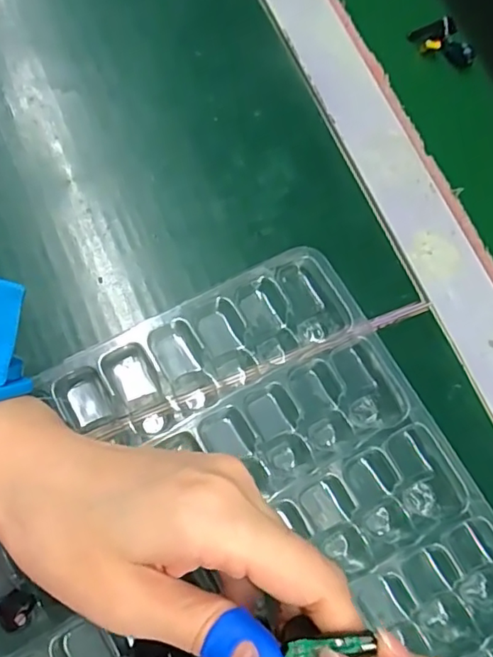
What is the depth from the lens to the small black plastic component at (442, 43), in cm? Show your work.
Opposite edges: (430, 23), (463, 70)
Actual span across the line of sight ≈ 3.8 cm
Span in pixels = √((463 − 430)² + (70 − 23)²) = 57 px
Focal length ≈ 550 px
Distance = focal length × actual span / span in pixels = 550 × 3.8 / 57 = 36.7 cm
